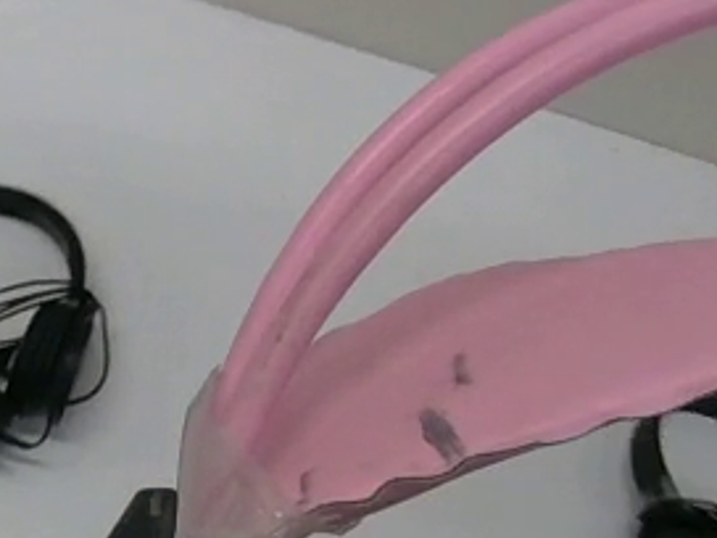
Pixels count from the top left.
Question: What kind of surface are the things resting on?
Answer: A plain white, flat surface

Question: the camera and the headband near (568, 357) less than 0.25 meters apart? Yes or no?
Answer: Yes

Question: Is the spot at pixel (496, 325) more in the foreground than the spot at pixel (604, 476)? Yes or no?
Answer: Yes

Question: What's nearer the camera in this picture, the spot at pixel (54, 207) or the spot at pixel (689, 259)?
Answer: The spot at pixel (689, 259)

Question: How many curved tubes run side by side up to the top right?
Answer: There are two curved tubes running side by side.

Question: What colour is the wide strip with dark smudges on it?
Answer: The wide strip is pink.

